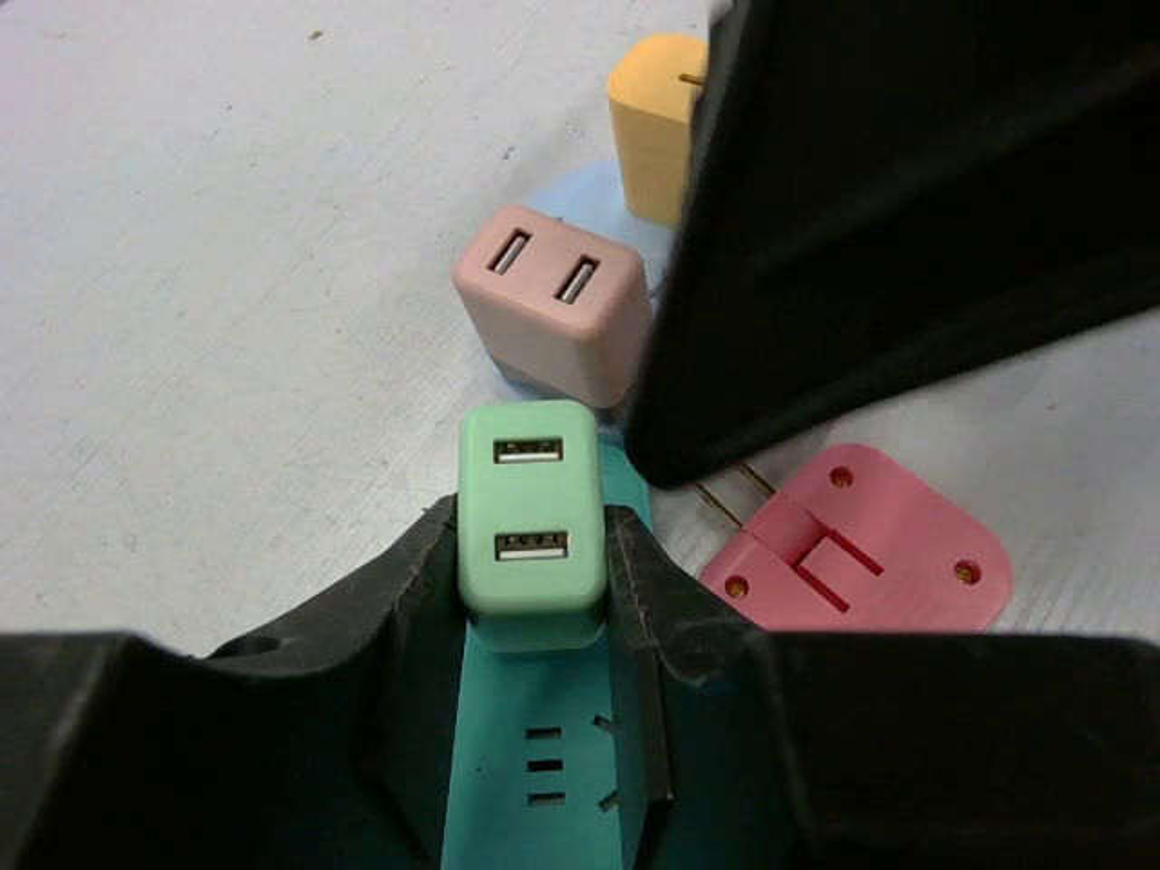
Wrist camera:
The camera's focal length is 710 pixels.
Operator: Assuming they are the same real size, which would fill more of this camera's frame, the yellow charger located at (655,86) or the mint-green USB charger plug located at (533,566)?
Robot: the mint-green USB charger plug
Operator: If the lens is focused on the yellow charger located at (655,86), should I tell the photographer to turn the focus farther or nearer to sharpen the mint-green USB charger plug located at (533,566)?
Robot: nearer
